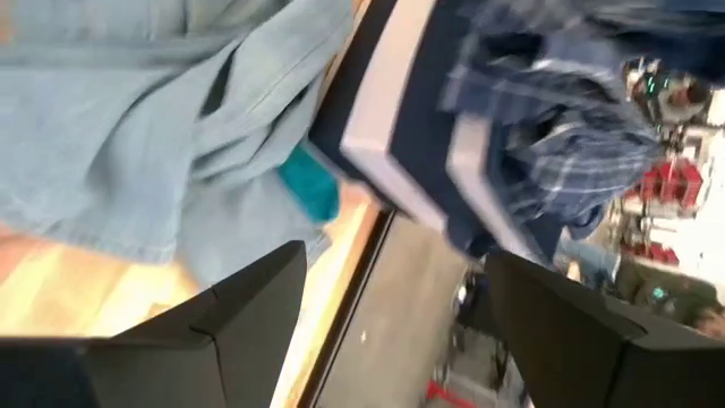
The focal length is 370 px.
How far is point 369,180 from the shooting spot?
1.398 feet

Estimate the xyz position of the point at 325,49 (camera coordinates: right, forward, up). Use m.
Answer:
(-0.031, 0.321, 0.136)

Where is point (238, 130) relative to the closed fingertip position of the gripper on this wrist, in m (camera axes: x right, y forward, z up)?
(-0.102, 0.166, 0.074)

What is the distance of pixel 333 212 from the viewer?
0.464m

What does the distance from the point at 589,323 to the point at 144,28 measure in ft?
0.957

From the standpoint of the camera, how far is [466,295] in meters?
3.018

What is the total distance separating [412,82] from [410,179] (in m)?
0.089

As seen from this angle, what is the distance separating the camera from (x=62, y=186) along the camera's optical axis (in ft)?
0.740

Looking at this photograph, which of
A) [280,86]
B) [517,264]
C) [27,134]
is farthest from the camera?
[280,86]

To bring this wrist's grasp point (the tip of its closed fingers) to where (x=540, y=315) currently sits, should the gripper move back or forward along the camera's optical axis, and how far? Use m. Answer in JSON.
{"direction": "back", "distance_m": 0.029}

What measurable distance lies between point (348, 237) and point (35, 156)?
1.222 feet

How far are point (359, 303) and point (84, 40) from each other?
456 millimetres

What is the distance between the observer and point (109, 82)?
0.227 meters

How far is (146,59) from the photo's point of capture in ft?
0.798

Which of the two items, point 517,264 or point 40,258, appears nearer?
point 517,264

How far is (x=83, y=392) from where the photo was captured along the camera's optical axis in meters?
0.037

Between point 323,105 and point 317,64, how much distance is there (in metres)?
0.103

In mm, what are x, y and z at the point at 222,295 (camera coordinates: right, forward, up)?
(-27, 72, -18)

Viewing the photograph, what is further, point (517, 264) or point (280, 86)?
point (280, 86)

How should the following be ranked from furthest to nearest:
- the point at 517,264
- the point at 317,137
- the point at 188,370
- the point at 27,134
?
the point at 317,137, the point at 27,134, the point at 517,264, the point at 188,370

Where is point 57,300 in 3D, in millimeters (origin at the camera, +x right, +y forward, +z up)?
(-238, 286, -75)

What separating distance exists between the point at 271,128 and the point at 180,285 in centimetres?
18.1

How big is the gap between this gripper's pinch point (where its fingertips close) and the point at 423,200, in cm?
29.0

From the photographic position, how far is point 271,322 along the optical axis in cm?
7.9

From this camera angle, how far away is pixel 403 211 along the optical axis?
1.566 ft

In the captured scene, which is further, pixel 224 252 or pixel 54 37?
pixel 224 252

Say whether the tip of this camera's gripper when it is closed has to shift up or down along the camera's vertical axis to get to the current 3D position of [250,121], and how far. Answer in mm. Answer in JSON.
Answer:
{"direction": "up", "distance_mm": 82}
